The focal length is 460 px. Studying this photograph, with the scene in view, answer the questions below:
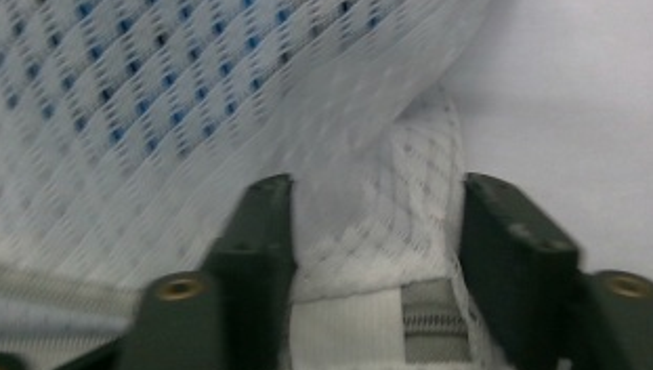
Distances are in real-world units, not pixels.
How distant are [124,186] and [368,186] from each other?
0.235 feet

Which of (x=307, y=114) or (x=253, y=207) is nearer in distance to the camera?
(x=253, y=207)

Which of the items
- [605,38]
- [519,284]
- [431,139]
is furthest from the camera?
[605,38]

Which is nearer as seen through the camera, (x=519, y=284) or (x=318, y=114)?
(x=519, y=284)

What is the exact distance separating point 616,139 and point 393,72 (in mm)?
63

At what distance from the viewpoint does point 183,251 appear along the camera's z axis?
12.5 cm

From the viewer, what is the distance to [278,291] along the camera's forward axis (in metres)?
0.078

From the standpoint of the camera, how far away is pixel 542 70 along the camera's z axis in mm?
134

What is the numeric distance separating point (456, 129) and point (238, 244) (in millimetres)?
69

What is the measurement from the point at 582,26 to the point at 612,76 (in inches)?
0.85

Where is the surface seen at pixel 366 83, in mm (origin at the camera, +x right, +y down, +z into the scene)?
(11, -28, 128)

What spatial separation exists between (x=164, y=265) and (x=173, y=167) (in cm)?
2.8

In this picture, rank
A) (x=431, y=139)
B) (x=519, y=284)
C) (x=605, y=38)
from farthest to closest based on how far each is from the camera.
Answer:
(x=605, y=38), (x=431, y=139), (x=519, y=284)

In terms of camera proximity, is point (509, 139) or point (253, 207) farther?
point (509, 139)

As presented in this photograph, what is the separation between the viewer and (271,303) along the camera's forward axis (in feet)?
0.245

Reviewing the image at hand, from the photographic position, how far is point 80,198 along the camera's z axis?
13.3 cm

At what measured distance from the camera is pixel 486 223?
0.083 metres

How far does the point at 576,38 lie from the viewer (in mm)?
138

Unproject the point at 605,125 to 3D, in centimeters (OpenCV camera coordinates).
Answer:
(7.7, -1.7, 12.2)

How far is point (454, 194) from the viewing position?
101mm

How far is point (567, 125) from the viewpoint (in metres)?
0.124

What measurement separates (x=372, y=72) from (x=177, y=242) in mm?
71

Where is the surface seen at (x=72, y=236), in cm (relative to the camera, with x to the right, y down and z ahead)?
(-7.0, 1.4, 12.9)
